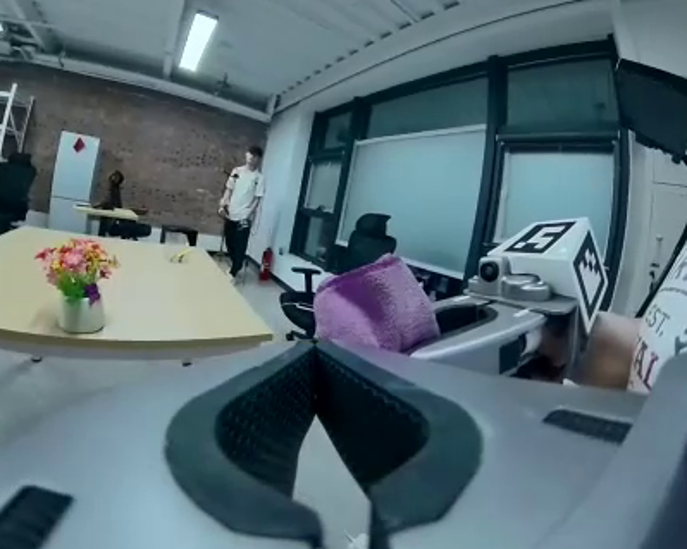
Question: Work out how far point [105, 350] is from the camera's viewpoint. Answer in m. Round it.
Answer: 0.5 m

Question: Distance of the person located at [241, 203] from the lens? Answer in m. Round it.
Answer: 2.9 m

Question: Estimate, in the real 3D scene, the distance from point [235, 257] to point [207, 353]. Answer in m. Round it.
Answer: 2.8 m

